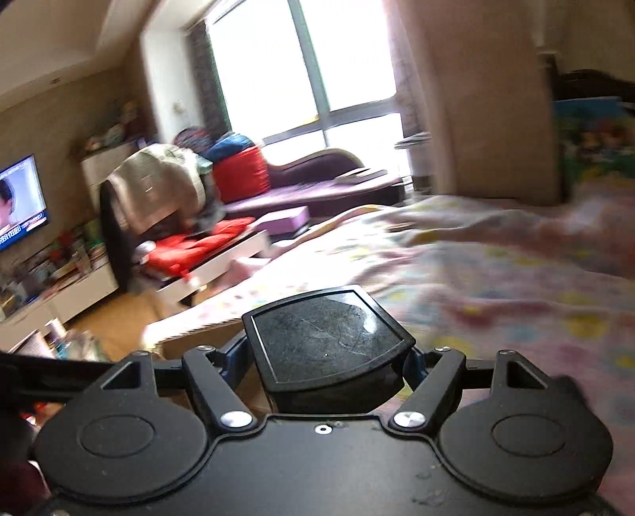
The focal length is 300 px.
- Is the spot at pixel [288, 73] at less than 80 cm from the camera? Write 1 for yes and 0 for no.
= 0
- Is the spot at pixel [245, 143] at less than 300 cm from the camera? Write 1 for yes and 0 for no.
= 1
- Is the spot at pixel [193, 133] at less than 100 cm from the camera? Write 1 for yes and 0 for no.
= 0
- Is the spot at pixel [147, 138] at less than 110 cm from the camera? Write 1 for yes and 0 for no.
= 0
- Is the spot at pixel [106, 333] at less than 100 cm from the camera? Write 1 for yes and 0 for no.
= 0
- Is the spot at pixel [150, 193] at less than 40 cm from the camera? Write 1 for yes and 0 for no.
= 0
